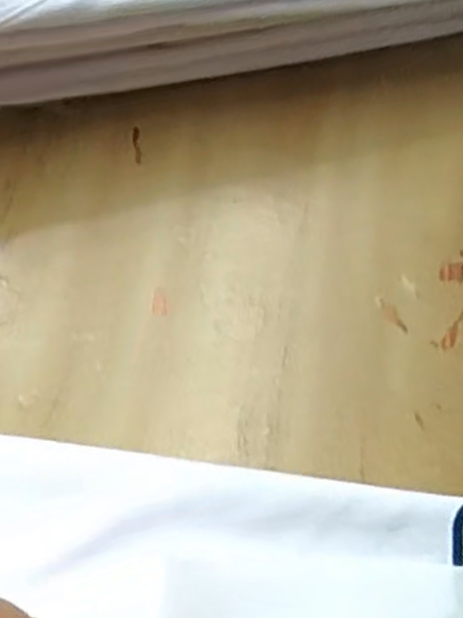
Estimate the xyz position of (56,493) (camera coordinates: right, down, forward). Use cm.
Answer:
(-5.6, 5.9, 26.0)

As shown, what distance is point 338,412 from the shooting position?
11.71 inches

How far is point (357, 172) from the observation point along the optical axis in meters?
0.339

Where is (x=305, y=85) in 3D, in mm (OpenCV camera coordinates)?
(34, -101, 358)

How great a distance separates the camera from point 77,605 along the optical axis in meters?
0.250

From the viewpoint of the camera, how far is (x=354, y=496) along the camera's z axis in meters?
0.270

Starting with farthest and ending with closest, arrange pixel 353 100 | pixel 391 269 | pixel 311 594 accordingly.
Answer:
pixel 353 100
pixel 391 269
pixel 311 594

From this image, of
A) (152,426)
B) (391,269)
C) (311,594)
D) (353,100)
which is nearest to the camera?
(311,594)

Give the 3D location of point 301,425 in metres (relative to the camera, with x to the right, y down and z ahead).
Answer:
(0.025, 0.041, 0.295)

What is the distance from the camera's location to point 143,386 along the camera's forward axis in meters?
0.297

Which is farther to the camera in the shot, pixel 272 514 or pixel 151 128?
pixel 151 128

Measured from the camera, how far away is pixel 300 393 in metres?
0.300

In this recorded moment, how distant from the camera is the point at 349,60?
36.5 centimetres

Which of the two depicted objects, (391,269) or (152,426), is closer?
(152,426)

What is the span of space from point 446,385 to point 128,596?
13.5 centimetres

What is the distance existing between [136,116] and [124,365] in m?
0.115

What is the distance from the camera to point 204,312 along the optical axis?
31.1 cm

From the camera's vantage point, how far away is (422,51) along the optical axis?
14.59 inches

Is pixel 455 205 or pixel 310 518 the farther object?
pixel 455 205

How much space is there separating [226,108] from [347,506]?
0.582ft

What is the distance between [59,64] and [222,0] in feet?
0.257

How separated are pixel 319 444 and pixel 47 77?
0.183m

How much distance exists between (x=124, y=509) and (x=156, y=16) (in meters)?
0.174
